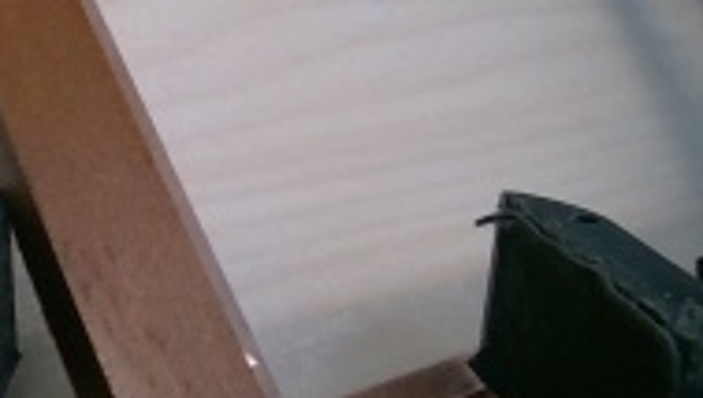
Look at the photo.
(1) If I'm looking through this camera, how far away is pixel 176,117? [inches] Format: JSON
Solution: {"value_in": 5.9}
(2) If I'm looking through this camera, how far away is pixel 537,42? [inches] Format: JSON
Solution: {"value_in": 9.8}
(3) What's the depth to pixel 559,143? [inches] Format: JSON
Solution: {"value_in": 9.3}
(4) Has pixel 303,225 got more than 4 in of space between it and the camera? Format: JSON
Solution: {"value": true}
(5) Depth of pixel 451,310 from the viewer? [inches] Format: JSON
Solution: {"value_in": 7.1}
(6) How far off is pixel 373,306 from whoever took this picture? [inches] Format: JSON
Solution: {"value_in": 6.5}
